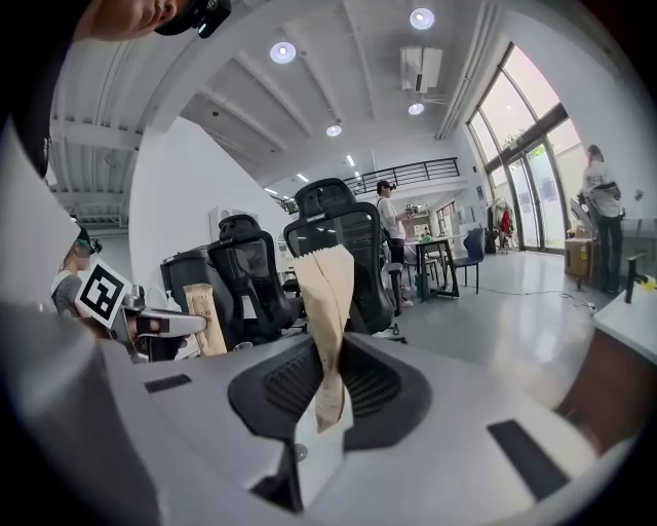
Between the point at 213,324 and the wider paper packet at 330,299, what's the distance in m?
Looks like 0.24 m.
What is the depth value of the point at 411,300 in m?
Maybe 1.96 m.
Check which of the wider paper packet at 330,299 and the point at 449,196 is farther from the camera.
I think the point at 449,196.
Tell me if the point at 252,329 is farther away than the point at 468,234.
no
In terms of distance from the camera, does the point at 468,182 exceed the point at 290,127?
no
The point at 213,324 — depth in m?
The depth is 0.21 m.
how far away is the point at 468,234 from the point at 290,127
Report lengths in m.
Estimated: 6.37 m.
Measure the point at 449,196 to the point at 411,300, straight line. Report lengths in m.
Around 5.26 m.
